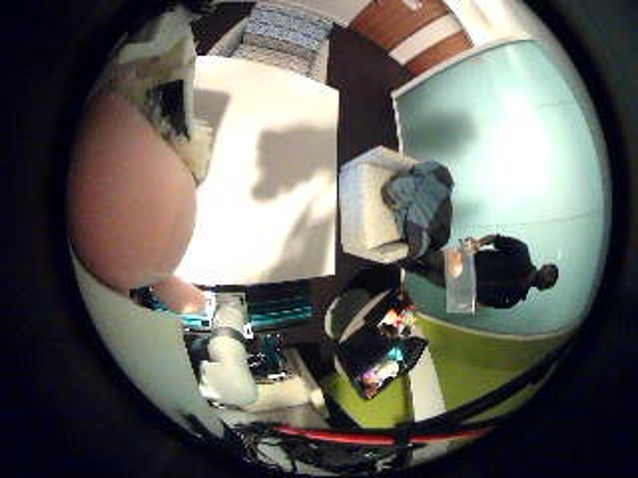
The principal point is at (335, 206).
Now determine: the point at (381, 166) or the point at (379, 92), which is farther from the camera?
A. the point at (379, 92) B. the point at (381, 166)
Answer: A
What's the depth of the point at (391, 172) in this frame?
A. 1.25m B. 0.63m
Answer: A
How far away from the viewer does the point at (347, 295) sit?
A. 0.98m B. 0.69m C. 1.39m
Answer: C
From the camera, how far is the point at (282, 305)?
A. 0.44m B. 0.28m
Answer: A
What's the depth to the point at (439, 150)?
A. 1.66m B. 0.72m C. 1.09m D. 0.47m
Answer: A
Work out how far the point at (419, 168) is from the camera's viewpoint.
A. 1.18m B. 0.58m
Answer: A
